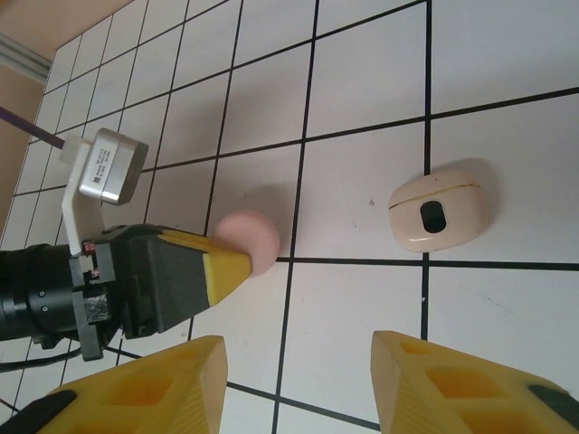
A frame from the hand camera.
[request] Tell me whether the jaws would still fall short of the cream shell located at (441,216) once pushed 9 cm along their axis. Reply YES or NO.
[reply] YES
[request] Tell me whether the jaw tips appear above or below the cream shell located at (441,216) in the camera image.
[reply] below
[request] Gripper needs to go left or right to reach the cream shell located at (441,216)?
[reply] right
